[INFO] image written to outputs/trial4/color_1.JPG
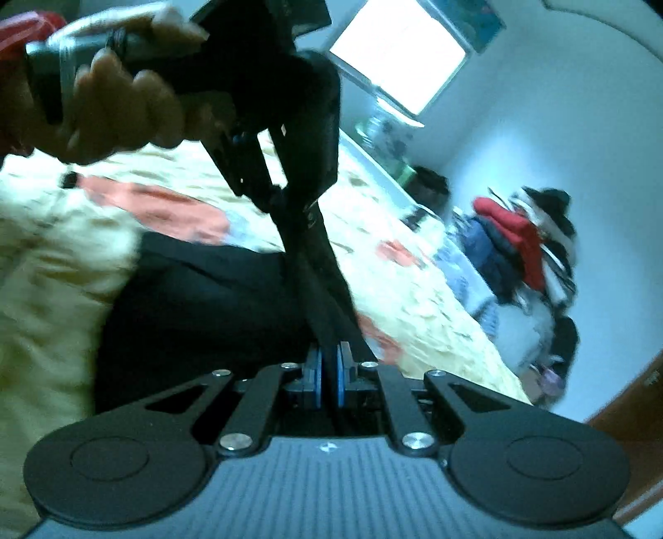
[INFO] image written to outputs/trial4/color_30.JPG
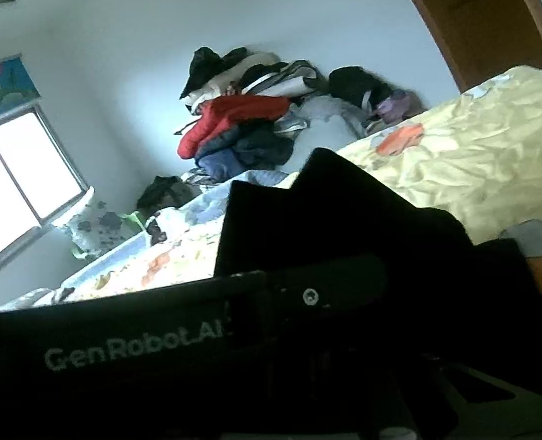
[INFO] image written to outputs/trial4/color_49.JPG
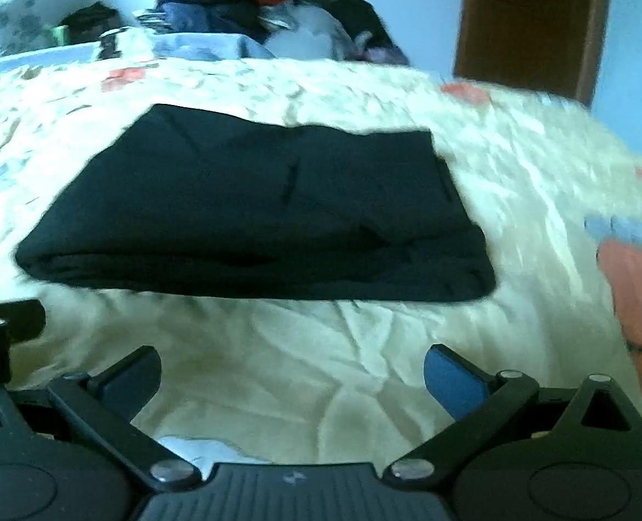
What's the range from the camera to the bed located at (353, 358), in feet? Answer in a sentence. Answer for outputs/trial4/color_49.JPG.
The distance between the lens and the bed located at (353, 358) is 0.6 ft.
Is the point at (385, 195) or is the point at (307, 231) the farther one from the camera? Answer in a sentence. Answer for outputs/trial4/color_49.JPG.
Of the pair the point at (385, 195) and the point at (307, 231), the one farther out is the point at (385, 195).
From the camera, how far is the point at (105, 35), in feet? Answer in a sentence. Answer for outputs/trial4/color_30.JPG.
The camera sees the point at (105, 35) at a depth of 8.8 ft.
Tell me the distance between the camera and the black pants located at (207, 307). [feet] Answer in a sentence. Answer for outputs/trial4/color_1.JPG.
Judging by eye, the black pants located at (207, 307) are 0.8 ft from the camera.
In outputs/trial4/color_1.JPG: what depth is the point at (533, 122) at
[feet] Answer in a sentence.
The estimated depth of the point at (533, 122) from the camera is 6.8 ft.
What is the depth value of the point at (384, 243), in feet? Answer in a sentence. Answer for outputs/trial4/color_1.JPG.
Judging by eye, the point at (384, 243) is 2.0 ft from the camera.
